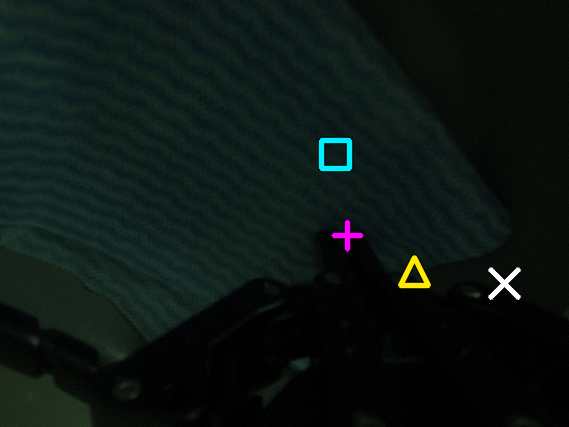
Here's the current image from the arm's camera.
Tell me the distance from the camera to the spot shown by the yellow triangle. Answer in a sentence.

The camera is 0.173 m from the spot shown by the yellow triangle.

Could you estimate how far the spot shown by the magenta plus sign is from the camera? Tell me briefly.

Roughly 0.164 m from the viewpoint.

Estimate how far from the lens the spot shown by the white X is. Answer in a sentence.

I'd estimate 0.161 m.

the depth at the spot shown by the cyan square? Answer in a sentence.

It's 0.158 m away.

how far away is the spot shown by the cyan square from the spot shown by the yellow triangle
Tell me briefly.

Close to 0.056 m.

